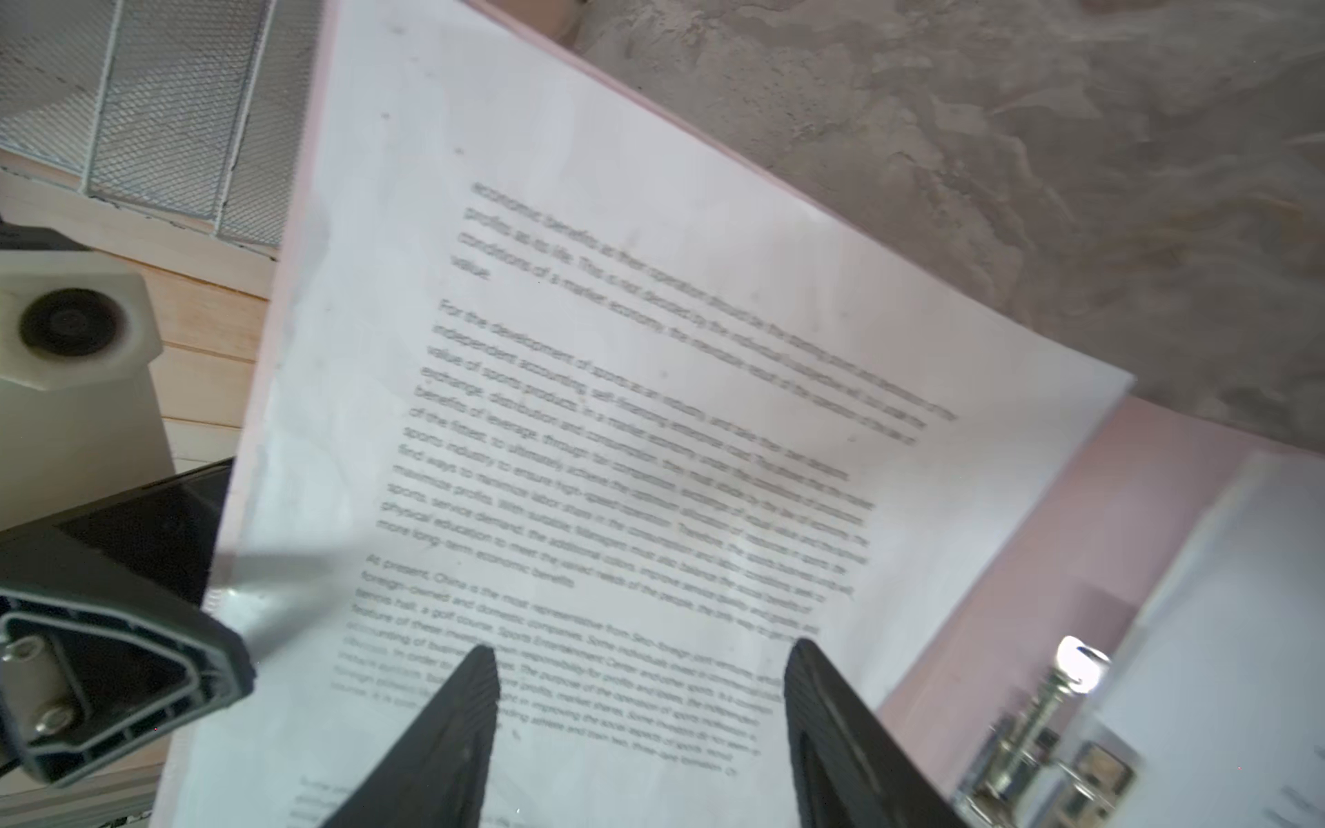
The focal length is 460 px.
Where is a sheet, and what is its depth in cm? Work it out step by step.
Position in the image: (637, 435)
Edges: (251, 403), (987, 562)
Apparent size = sqrt((987 - 251)^2 + (562 - 403)^2) = 753 px
Actual size: about 23.0 cm
Depth = focal length * actual size / apparent size = 460 * 23.0 / 753 = 14.1 cm
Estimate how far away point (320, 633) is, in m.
0.141
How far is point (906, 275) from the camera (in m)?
0.128
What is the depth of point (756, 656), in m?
0.160
